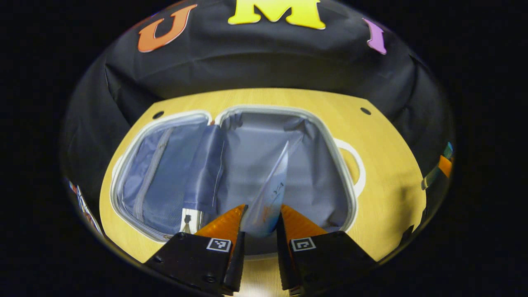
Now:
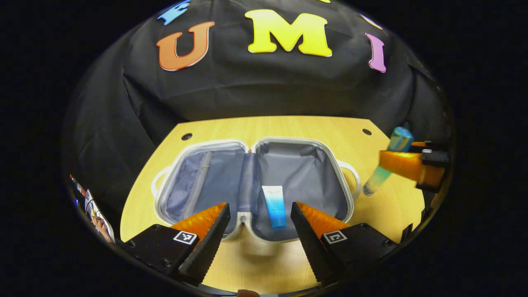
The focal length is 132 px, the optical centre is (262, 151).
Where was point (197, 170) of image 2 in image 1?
[154, 150]
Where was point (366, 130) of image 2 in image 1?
[365, 109]
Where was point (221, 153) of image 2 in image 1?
[183, 128]
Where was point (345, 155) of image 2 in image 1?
[342, 133]
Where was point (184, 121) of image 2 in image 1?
[159, 100]
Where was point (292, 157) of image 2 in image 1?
[273, 132]
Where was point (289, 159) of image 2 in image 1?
[268, 134]
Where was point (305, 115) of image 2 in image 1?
[293, 89]
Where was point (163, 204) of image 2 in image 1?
[120, 193]
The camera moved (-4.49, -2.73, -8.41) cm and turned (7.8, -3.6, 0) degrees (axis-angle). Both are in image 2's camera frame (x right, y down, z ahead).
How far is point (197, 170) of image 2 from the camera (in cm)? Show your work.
Same point in image 1: (154, 150)
Lens distortion: too large to triangulate
Estimated depth ≈ 30.0 cm
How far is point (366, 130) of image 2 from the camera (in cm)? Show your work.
Same point in image 1: (365, 109)
Lens distortion: too large to triangulate
Estimated depth ≈ 49.8 cm
